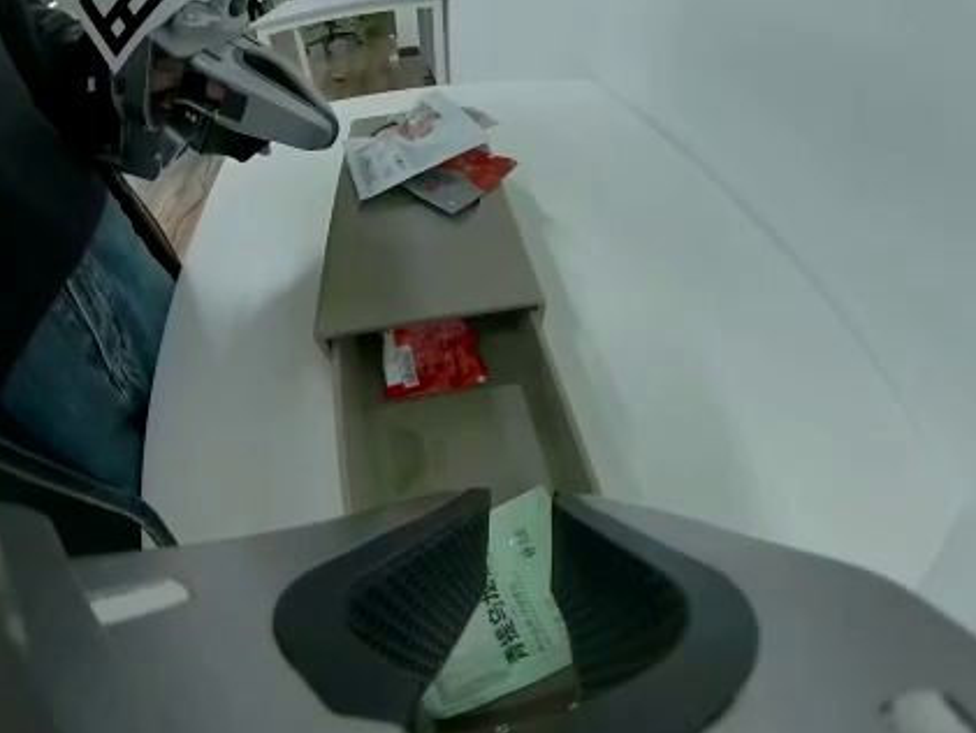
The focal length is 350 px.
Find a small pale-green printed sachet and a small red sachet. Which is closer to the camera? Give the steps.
Small pale-green printed sachet: at (508, 613), depth ≈ 14.1 cm
Small red sachet: at (430, 358), depth ≈ 20.3 cm
Comparison: 14.1 < 20.3
Closer to the camera: small pale-green printed sachet
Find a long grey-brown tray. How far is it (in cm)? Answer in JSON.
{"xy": [425, 277], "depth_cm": 17.9}
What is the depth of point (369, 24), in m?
2.815
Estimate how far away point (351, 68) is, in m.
2.520
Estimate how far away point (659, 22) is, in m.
0.384
